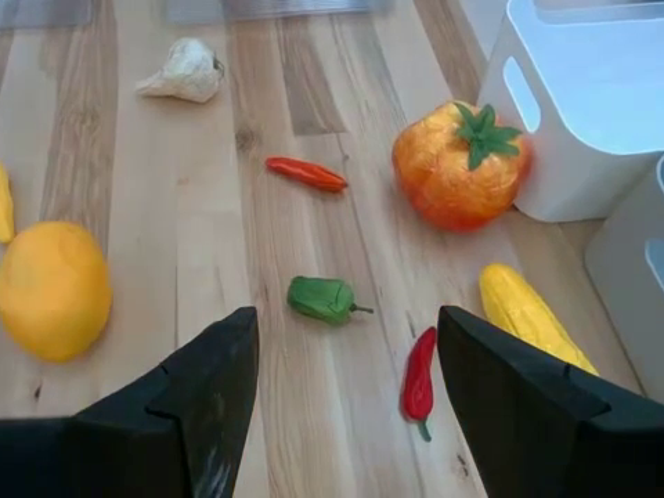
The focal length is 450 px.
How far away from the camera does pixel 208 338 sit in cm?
8.5

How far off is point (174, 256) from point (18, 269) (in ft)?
0.29

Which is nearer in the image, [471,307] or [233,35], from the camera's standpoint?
[471,307]

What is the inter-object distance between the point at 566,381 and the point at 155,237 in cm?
26.4

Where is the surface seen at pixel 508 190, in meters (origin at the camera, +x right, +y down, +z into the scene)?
(0.101, -0.034, 0.264)

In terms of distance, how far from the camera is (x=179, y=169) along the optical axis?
1.027ft

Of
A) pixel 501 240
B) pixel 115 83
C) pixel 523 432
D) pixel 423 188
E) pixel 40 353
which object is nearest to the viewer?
pixel 523 432

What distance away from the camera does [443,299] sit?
28.2 centimetres

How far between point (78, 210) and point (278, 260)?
140 mm

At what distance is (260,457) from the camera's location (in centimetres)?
23.1

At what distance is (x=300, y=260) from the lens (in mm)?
287

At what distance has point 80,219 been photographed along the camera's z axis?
11.33 inches

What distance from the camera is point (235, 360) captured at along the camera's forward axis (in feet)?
0.27

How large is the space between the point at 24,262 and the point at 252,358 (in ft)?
0.60

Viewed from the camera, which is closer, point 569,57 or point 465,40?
point 569,57

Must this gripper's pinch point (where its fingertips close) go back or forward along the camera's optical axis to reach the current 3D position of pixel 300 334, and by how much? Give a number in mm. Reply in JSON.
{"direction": "forward", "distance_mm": 155}

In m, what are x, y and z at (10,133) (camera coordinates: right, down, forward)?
(-0.237, -0.085, 0.316)

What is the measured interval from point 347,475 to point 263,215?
0.17 metres

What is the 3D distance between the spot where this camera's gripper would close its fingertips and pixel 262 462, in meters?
0.16

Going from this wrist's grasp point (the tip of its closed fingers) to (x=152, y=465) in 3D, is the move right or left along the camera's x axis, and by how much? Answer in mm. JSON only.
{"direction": "left", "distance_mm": 25}

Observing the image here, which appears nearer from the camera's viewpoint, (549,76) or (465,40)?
(549,76)

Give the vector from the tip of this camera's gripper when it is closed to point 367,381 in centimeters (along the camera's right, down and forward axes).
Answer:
(1.5, 5.5, 14.5)

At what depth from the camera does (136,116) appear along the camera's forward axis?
333mm

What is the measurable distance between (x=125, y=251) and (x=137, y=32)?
8.45 inches

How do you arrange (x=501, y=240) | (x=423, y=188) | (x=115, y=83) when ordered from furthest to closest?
(x=115, y=83)
(x=501, y=240)
(x=423, y=188)

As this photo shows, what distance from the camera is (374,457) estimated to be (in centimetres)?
23.6

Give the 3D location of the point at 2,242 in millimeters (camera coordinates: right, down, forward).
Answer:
(-210, -4, 273)
